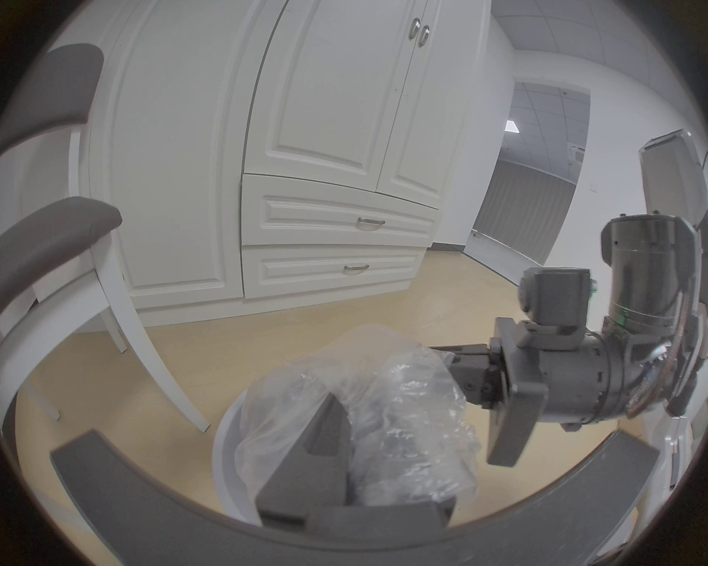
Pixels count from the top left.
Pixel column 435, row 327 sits 30.9 inches from the camera.
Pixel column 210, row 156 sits 12.3 inches from the camera.
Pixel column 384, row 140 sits 19.6 inches from the camera.
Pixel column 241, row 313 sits 22.9 inches from the camera.
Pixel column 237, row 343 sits 19.6 inches from the camera.
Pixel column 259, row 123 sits 12.8 inches from the camera.
